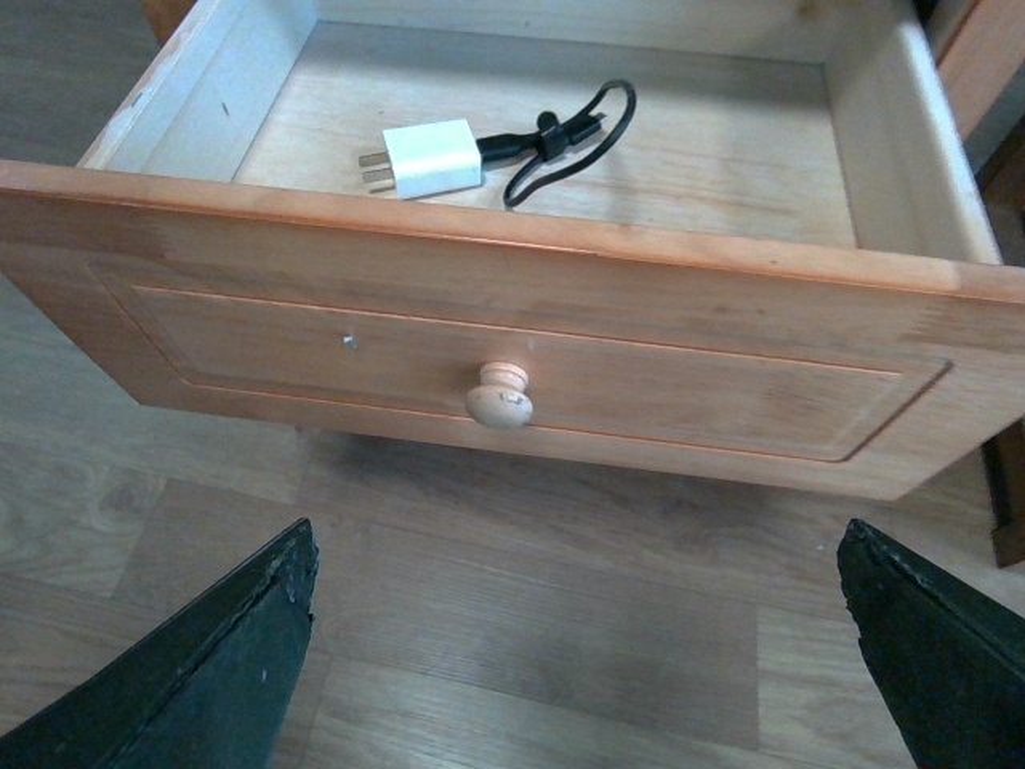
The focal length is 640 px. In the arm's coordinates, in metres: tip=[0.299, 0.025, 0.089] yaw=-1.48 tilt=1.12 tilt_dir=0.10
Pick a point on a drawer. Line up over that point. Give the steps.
Drawer: at (482, 343)
Going straight down, the gripper lands at: (531, 760)
Gap right in the picture ≈ -0.021 m
Gap up in the picture ≈ 0.101 m
Picture right, in the arm's axes = (cos(yaw), sin(yaw)) = (cos(-1.48), sin(-1.48)) = (0.091, -0.996)
Picture up, in the arm's axes = (-sin(yaw), cos(yaw)) = (0.996, 0.091)
Move = gap right × picture right + gap up × picture up = -0.021 × (0.091, -0.996) + 0.101 × (0.996, 0.091) = (0.099, 0.030) m
Target = tip + move = (0.299, 0.025) + (0.099, 0.030) = (0.398, 0.055) m
Length of the move = √(0.099² + 0.030²) = 0.103 m
Lined up already (within 0.02 m)? 0.103 ≥ 0.02, so no
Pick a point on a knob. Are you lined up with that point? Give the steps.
Knob: at (500, 399)
Going straight down, the gripper lands at: (531, 760)
Gap right in the picture ≈ -0.014 m
Gap up in the picture ≈ 0.086 m
Picture right, in the arm's axes = (cos(yaw), sin(yaw)) = (cos(-1.48), sin(-1.48)) = (0.091, -0.996)
Picture up, in the arm's axes = (-sin(yaw), cos(yaw)) = (0.996, 0.091)
Move = gap right × picture right + gap up × picture up = -0.014 × (0.091, -0.996) + 0.086 × (0.996, 0.091) = (0.084, 0.022) m
Target = tip + move = (0.299, 0.025) + (0.084, 0.022) = (0.383, 0.047) m
Length of the move = √(0.084² + 0.022²) = 0.087 m
Lined up (within 0.02 m)? 0.087 ≥ 0.02, so no
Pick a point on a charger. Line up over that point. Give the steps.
Charger: at (434, 157)
Going straight down, the gripper lands at: (531, 760)
Gap right in the picture ≈ -0.051 m
Gap up in the picture ≈ 0.241 m
Picture right, in the arm's axes = (cos(yaw), sin(yaw)) = (cos(-1.48), sin(-1.48)) = (0.091, -0.996)
Picture up, in the arm's axes = (-sin(yaw), cos(yaw)) = (0.996, 0.091)
Move = gap right × picture right + gap up × picture up = -0.051 × (0.091, -0.996) + 0.241 × (0.996, 0.091) = (0.235, 0.073) m
Target = tip + move = (0.299, 0.025) + (0.235, 0.073) = (0.534, 0.098) m
Length of the move = √(0.235² + 0.073²) = 0.246 m
Lined up already (within 0.02 m)? 0.246 ≥ 0.02, so no
